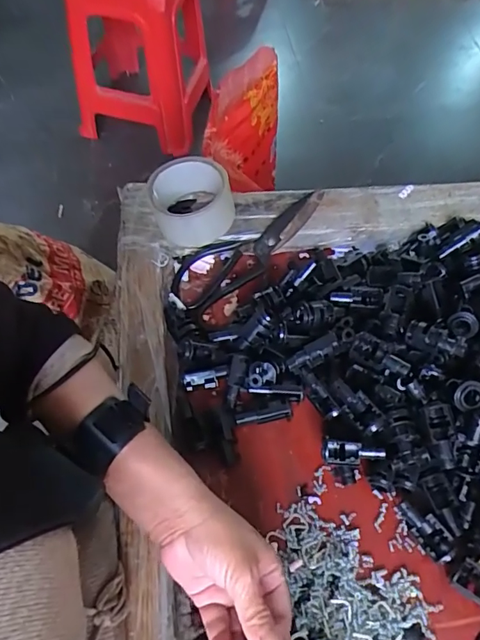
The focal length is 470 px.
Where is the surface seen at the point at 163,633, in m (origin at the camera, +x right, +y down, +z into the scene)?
(-0.057, 0.235, 0.352)

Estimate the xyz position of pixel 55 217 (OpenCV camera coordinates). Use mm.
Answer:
(-613, -339, 1556)

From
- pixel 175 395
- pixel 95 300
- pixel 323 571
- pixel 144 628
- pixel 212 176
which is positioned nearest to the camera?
pixel 144 628

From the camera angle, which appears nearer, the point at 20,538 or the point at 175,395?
the point at 20,538

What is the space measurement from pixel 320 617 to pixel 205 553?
0.13 meters

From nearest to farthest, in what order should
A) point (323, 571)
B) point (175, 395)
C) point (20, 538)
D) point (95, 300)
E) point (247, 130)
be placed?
point (20, 538) < point (323, 571) < point (175, 395) < point (247, 130) < point (95, 300)

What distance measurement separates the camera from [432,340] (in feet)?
1.39

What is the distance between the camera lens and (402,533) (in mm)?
406

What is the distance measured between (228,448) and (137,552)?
109mm

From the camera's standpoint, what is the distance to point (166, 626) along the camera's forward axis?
354 millimetres

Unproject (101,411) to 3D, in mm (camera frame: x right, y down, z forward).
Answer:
(-101, 67, 340)

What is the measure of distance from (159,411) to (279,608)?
186 millimetres

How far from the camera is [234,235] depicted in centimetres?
52.1

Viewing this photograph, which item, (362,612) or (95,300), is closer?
(362,612)

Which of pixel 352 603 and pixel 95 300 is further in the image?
pixel 95 300

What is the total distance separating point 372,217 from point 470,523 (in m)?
0.33

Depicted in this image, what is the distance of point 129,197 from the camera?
0.56 m

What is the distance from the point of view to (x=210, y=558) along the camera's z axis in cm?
30.5

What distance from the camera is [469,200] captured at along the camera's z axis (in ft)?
1.83

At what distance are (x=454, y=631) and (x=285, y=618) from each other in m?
0.16

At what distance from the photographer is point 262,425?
0.45 m

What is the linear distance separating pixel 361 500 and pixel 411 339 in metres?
0.15

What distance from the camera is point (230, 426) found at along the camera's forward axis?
1.395 ft
